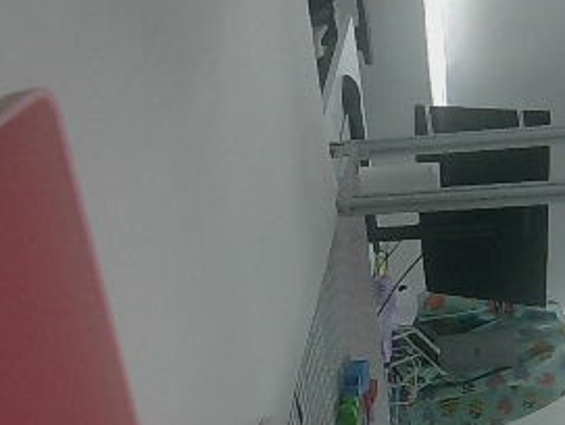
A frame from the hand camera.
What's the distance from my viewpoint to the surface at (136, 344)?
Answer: 72.5 cm
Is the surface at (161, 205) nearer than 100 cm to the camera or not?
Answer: Yes
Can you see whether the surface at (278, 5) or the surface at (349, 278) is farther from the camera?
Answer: The surface at (349, 278)
